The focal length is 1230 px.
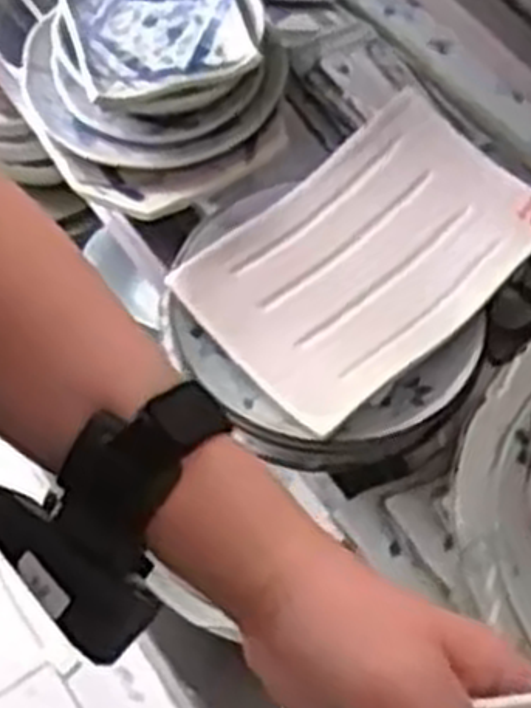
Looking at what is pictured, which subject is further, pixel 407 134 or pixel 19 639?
pixel 19 639

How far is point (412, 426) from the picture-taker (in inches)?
29.86

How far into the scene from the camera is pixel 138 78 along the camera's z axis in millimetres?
888

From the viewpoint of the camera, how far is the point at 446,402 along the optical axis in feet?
2.550

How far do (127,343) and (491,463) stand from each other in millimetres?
375

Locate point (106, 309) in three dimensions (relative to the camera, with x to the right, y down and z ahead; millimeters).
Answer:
(-55, -16, 421)

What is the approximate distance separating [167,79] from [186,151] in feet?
0.183

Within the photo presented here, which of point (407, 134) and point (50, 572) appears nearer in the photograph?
point (50, 572)

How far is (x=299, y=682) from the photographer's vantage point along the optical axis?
0.400 m

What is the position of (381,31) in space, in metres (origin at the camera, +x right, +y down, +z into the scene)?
(0.085, -0.235, 0.890)

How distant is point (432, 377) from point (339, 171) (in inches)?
6.42

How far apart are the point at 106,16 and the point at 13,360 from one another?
1.892 ft

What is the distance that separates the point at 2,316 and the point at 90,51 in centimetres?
53.1

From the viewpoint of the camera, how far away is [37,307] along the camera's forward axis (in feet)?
1.353

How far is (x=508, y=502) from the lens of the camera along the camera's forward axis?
70.3 cm

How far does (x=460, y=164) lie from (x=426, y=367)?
0.149m

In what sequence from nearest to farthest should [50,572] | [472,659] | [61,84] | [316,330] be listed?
[472,659], [50,572], [316,330], [61,84]

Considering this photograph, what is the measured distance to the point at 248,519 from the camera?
40.2 cm

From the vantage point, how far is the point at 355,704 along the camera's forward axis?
1.259 ft

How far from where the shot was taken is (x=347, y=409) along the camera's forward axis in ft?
2.478

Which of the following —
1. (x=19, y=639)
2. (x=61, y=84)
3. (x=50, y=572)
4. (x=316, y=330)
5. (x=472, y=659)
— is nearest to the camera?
(x=472, y=659)

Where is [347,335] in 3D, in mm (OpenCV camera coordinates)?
(51, -12, 775)
